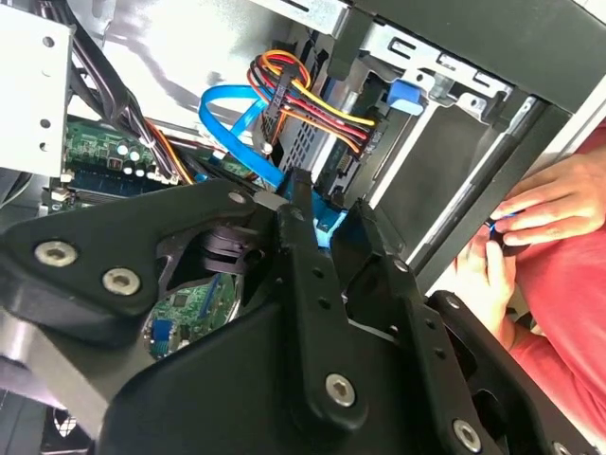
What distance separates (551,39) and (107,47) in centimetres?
27.6

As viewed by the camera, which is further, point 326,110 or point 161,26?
point 161,26

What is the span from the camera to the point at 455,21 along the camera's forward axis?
0.143 meters

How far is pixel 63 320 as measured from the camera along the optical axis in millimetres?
61

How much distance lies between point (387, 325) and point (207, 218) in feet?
0.181

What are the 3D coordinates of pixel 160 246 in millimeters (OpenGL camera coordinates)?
(-30, -5, -81)

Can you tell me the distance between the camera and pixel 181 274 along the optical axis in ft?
0.324

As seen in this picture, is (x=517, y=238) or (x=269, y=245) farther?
(x=517, y=238)

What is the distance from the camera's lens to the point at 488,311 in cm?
53.4

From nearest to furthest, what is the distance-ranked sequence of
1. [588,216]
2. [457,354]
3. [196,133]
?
[457,354]
[196,133]
[588,216]

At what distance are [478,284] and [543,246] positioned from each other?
0.271 m

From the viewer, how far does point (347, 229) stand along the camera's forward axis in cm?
14.6

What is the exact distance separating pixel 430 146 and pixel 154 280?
233mm

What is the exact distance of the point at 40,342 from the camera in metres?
0.062

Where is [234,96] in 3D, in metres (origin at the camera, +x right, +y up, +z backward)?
(-0.033, 0.064, -0.186)

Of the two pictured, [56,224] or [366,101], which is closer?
[56,224]

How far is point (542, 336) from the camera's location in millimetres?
712

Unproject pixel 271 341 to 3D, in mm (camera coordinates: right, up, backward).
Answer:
(-6, -23, -75)

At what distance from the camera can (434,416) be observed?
67 mm

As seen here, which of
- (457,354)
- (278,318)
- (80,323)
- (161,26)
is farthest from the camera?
(161,26)

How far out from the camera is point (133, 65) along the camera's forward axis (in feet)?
0.923

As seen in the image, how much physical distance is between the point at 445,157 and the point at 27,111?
0.220 metres

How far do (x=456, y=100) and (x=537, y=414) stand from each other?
0.146 metres
